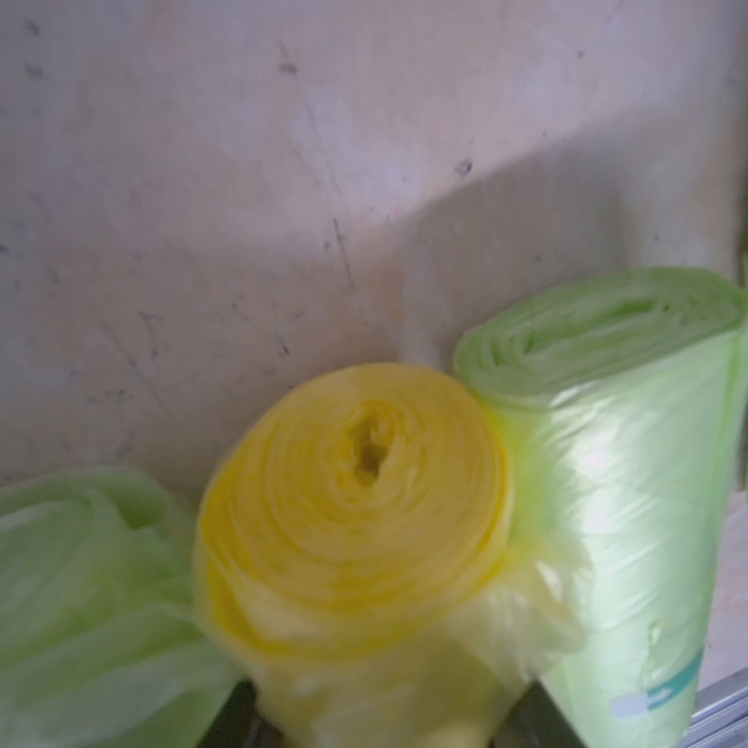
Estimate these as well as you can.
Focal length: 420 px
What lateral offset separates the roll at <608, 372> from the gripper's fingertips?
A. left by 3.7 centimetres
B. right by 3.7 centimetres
B. right by 3.7 centimetres
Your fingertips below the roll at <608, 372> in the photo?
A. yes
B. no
A. yes
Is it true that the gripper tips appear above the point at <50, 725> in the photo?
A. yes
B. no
A. yes
